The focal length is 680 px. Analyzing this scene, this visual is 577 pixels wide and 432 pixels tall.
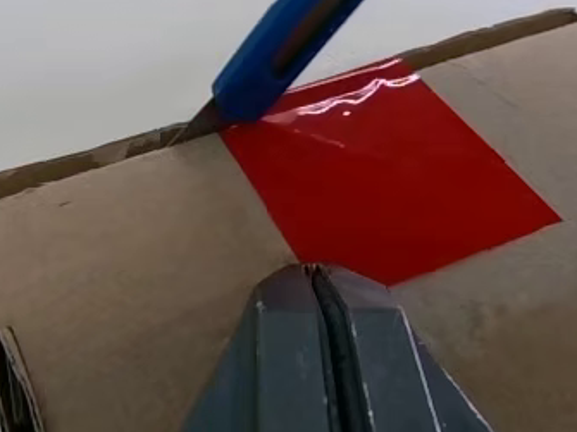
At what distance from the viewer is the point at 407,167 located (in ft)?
0.422

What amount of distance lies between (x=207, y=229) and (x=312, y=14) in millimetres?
42

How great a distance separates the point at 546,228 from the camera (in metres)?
0.119

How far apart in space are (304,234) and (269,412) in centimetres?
5.7

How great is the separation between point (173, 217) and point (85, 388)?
0.115ft

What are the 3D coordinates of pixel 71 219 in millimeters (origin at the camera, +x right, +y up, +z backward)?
(-38, -1, -119)

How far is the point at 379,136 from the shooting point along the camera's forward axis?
0.135 metres

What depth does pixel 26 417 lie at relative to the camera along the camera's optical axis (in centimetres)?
9.4

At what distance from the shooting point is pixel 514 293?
0.110 metres

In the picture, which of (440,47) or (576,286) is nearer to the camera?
(576,286)

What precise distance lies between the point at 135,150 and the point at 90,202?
0.015 metres

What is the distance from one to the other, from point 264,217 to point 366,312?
0.043 meters

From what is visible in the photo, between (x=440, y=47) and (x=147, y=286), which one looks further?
(x=440, y=47)

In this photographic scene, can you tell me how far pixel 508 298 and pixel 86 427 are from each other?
6.7cm

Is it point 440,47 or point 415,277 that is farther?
point 440,47

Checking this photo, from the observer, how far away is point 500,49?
0.508 ft

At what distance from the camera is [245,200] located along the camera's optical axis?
12.3 centimetres

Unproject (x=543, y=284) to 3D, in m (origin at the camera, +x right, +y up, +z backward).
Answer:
(0.041, -0.011, -0.111)

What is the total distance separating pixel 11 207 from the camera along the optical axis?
0.121 metres

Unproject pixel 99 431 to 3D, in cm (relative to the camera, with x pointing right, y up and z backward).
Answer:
(-2.6, -3.0, -9.2)

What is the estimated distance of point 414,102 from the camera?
14.2 centimetres
